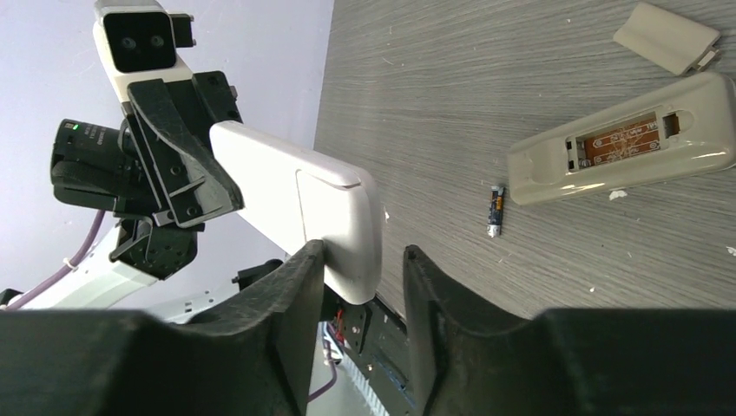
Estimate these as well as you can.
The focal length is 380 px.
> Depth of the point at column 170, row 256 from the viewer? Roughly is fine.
Looks like 37cm.
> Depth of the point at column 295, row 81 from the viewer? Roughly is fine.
Looks like 76cm.
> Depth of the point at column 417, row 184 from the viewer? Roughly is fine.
Looks like 42cm.
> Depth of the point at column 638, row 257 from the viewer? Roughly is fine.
Looks like 22cm.
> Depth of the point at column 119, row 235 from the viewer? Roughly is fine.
Looks like 37cm.
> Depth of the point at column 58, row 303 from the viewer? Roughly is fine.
Looks like 38cm.
